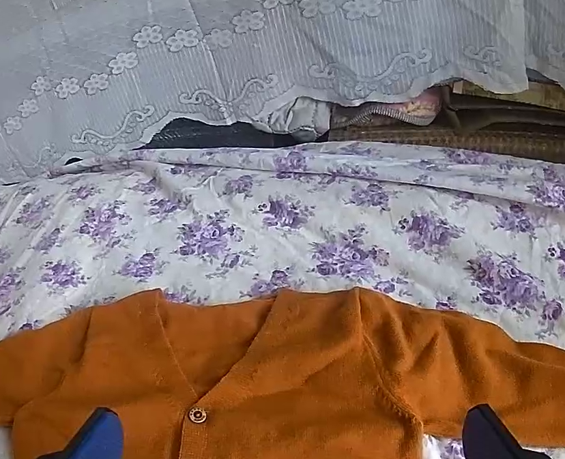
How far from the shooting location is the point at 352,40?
1.735ft

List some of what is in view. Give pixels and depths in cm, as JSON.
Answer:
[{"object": "sheet", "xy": [361, 230], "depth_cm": 41.4}]

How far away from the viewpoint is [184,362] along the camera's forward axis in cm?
31.8

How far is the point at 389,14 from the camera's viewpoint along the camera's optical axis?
0.496 metres

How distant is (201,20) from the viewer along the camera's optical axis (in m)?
0.577

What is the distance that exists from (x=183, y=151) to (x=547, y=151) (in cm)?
52.8

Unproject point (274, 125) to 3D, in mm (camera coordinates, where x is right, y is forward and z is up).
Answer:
(-12, 634, 160)

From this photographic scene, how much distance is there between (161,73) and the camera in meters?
0.631

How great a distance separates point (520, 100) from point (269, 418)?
53.9cm

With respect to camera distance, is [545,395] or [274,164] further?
[274,164]

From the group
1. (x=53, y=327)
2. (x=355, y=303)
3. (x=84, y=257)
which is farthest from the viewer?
(x=84, y=257)

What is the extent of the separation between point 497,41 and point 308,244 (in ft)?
1.191

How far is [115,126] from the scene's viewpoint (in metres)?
0.680

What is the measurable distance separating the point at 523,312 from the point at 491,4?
38.7cm

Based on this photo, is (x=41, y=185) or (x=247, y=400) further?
(x=41, y=185)

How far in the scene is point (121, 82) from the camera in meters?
0.639

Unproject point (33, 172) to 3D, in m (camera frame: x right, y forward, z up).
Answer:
(-0.508, 0.749, 0.133)

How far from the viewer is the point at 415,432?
0.227 meters
